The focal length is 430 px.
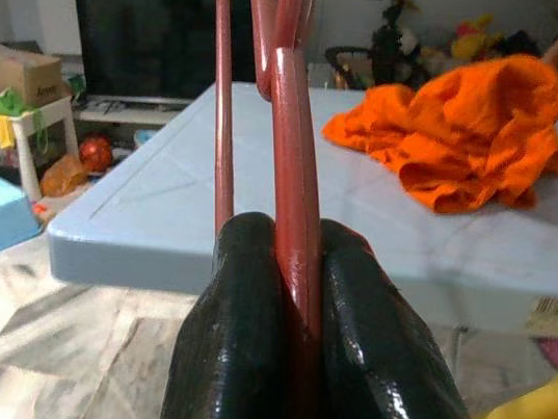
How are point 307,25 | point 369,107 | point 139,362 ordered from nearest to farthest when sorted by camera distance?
point 307,25
point 369,107
point 139,362

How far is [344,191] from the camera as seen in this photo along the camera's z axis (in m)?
0.439

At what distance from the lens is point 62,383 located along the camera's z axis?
1.030 meters

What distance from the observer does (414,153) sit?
0.470 meters

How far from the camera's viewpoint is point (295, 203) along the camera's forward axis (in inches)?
3.02

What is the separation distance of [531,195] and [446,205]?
0.103m

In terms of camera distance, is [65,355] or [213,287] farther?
[65,355]

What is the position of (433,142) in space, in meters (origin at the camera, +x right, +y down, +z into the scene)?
(0.167, -0.072, 0.462)

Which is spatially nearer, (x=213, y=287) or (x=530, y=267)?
(x=213, y=287)

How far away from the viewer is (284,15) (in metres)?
0.089

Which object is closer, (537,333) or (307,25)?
(307,25)

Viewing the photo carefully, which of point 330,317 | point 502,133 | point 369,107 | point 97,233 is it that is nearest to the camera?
point 330,317

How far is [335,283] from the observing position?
66mm

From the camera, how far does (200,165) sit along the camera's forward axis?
47.8cm

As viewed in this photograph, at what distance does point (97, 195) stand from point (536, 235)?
40.6 centimetres

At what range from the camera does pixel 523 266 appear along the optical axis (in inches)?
13.52

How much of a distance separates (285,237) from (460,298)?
284mm

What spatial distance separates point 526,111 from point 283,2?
41.3 cm

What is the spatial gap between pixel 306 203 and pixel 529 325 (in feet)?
1.052

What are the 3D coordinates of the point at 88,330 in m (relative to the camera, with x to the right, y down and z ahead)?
(-0.543, 0.344, 1.185)

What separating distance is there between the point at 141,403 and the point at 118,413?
2.12 inches

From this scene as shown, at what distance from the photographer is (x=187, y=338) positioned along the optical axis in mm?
61

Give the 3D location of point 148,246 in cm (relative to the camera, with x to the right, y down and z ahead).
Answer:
(-9.9, 2.8, 31.5)
